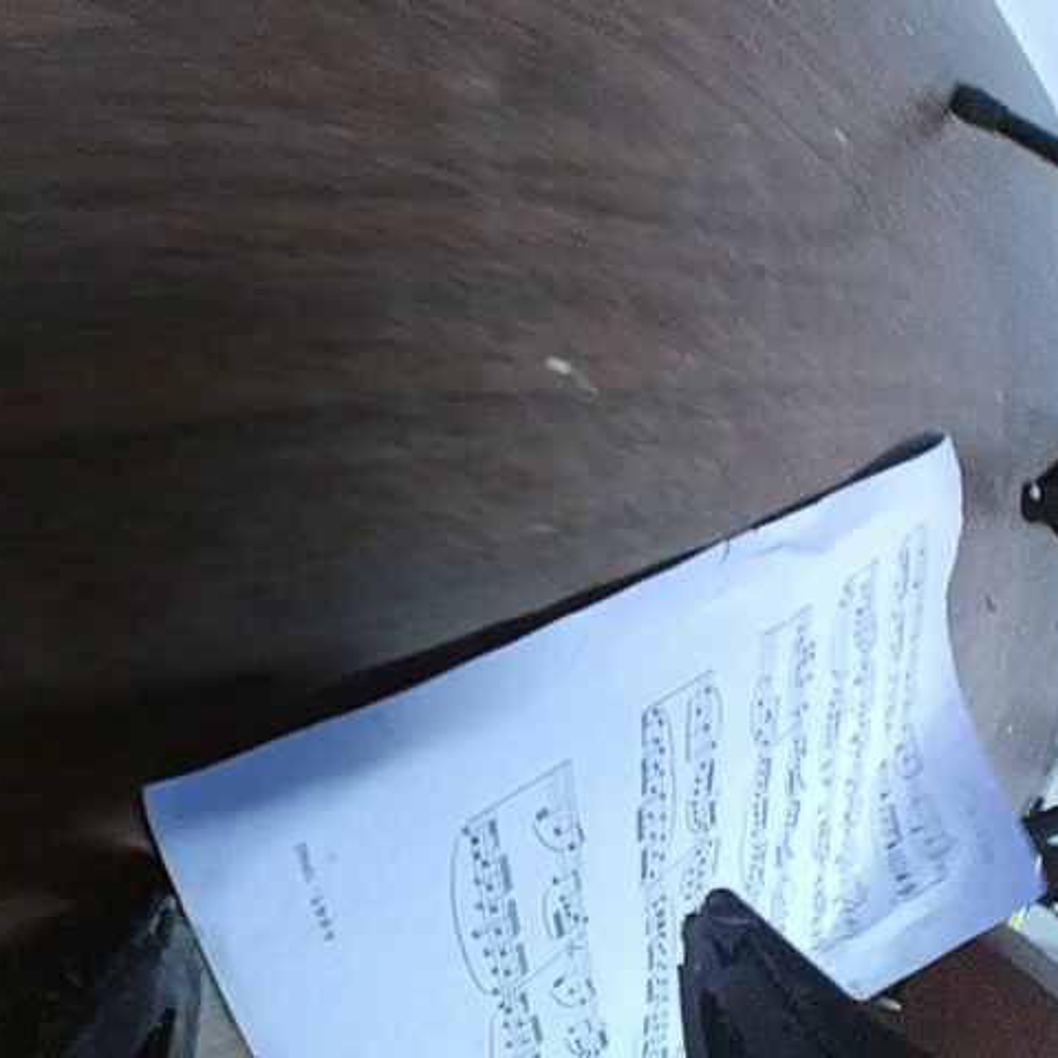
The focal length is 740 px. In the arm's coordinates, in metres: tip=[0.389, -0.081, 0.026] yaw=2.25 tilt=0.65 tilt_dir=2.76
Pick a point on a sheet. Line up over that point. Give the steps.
Sheet: at (677, 772)
Where the gripper would land: (368, 873)
Error right in the picture: about 0.076 m
Error up in the picture: about -0.002 m
Picture right, in the arm's axes = (cos(yaw), sin(yaw)) = (cos(2.25), sin(2.25)) = (-0.628, 0.778)
Picture up, in the arm's axes = (-sin(yaw), cos(yaw)) = (-0.778, -0.628)
Move = error right * picture right + error up * picture up = 0.076 * (-0.628, 0.778) + (-0.002) * (-0.778, -0.628) = (-0.046, 0.060) m
Goal = tip + move = (0.389, -0.081) + (-0.046, 0.060) = (0.343, -0.021) m
Length of the move = sqrt((-0.046)^2 + 0.060^2) = 0.076 m
Lined up before the move (within 0.02 m)? 0.076 >= 0.02, so no
